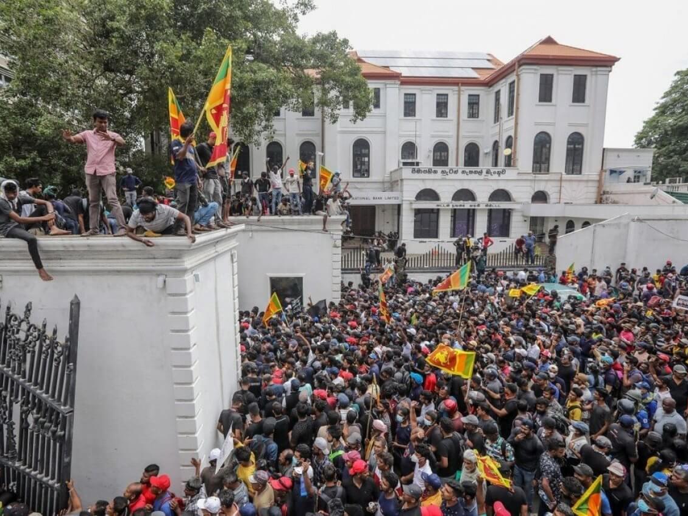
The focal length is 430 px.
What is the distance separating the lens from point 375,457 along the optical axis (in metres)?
5.35

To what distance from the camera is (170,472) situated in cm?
604

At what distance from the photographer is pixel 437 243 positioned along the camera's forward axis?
2770cm

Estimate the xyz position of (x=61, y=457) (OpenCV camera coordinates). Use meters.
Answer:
(-3.44, 2.43, 5.18)

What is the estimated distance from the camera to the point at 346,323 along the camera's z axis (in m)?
11.8

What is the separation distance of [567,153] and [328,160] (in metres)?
16.8

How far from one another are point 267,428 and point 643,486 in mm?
4486

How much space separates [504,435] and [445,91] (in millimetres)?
31646

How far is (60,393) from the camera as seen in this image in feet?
17.0

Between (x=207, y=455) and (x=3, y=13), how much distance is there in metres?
17.5

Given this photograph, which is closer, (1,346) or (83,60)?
(1,346)

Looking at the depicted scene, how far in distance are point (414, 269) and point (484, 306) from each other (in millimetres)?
7541

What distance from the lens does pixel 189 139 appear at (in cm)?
601

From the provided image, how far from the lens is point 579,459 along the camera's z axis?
554 centimetres

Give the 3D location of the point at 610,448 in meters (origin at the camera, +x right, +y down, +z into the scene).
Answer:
(3.20, 2.28, 5.23)

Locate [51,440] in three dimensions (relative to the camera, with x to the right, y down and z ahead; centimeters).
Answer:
(-362, 226, 526)

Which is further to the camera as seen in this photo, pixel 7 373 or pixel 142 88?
pixel 142 88

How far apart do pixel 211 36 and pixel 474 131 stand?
23929mm

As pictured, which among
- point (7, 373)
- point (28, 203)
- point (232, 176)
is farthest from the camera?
point (232, 176)

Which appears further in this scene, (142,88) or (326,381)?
(142,88)

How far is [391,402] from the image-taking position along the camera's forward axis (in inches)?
266

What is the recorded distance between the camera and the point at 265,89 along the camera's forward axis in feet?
57.9

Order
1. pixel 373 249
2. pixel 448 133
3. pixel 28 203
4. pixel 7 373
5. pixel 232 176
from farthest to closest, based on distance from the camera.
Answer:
pixel 448 133, pixel 373 249, pixel 232 176, pixel 28 203, pixel 7 373
